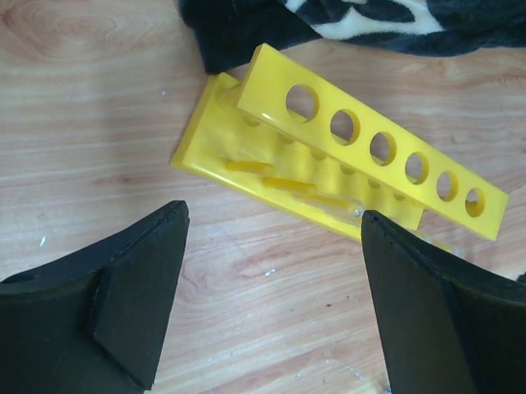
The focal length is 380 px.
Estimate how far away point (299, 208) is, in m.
0.30
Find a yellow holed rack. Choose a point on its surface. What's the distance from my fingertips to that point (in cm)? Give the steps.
Where the fingertips would meet: at (272, 213), depth ~ 14.9 cm
Yellow holed rack: at (282, 157), depth ~ 29.4 cm
Ahead = object depth - fingertip depth = 29.4 - 14.9 = 14.5 cm
Right of the fingertips ~ 0.7 cm
Down from the fingertips ~ -2.5 cm
Straight-line distance = sqrt(ahead**2 + right**2 + down**2) = sqrt(14.5**2 + 0.7**2 + (-2.5)**2) = 14.7 cm
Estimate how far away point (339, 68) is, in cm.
33.1
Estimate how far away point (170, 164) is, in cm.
27.2
